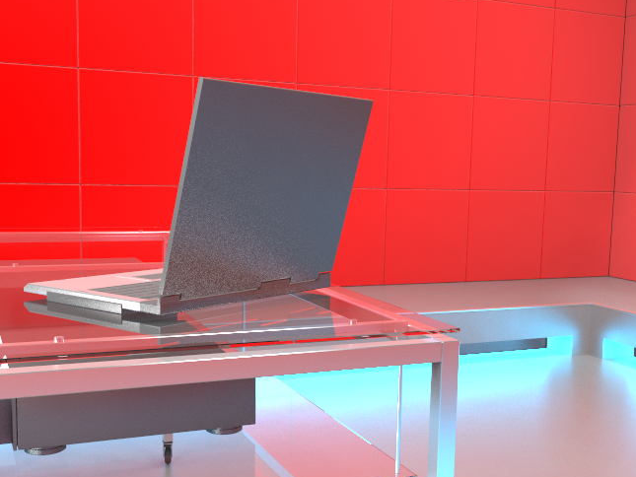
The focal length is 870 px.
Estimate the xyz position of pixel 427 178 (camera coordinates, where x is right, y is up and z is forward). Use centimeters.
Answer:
(58, 31, 458)

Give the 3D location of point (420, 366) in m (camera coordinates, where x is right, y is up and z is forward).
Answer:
(0.45, -0.56, 3.81)

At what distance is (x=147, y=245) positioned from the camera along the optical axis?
1945 mm

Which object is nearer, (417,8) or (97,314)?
(97,314)

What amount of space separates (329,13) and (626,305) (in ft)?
6.55

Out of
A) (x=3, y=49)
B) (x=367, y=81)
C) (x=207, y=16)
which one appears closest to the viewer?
(x=3, y=49)

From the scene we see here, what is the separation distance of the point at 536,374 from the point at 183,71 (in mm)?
2077

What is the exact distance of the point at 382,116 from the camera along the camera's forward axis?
445 cm

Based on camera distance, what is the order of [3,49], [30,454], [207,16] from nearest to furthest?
[30,454] < [3,49] < [207,16]

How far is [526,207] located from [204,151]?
4.01 metres

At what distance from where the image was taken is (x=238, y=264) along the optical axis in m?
1.15

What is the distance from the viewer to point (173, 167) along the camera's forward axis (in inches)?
160

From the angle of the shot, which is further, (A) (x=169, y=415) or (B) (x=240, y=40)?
(B) (x=240, y=40)

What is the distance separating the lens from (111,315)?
109cm

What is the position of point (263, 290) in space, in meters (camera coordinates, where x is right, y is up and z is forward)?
(-0.07, -0.07, 1.20)

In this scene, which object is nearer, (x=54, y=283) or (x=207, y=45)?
(x=54, y=283)

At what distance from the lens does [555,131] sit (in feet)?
15.9

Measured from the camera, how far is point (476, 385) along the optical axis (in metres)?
3.48

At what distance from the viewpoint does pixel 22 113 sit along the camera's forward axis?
3.82 m

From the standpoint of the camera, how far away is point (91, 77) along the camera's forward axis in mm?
3909

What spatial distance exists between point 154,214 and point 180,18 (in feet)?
2.92

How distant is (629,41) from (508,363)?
2185mm

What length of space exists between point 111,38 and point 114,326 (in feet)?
10.3
